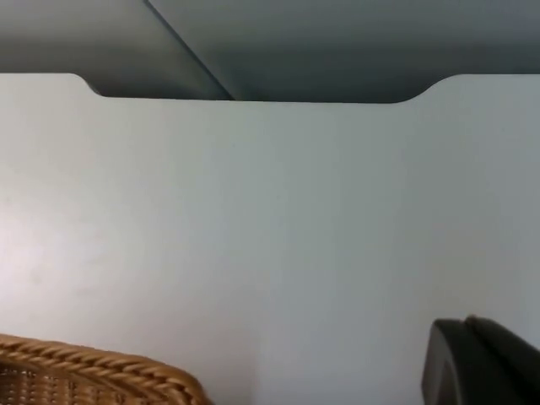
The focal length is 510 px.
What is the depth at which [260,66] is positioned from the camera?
583 millimetres

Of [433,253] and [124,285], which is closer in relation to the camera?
[433,253]

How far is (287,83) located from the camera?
0.605 m

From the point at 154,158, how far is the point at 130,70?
0.166 meters

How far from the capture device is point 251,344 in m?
0.472

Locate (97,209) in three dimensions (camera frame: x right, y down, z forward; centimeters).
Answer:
(-18.9, -0.8, 57.1)

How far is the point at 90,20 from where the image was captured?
580 mm

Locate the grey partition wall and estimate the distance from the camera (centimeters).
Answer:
(337,43), 51.1 centimeters

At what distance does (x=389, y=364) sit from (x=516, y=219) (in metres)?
0.157

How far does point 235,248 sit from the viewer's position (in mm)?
501

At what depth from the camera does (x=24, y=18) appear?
1.999 ft

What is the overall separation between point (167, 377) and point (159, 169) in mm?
230

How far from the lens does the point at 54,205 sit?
0.593 meters

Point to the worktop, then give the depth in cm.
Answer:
(270,212), 49.8 cm

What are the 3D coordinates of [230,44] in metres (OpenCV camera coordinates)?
(-0.041, -0.186, 0.555)

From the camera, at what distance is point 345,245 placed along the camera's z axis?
46.4cm

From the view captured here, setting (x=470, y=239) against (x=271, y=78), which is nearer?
(x=470, y=239)

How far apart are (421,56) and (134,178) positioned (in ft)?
1.055

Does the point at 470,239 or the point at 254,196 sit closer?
the point at 470,239
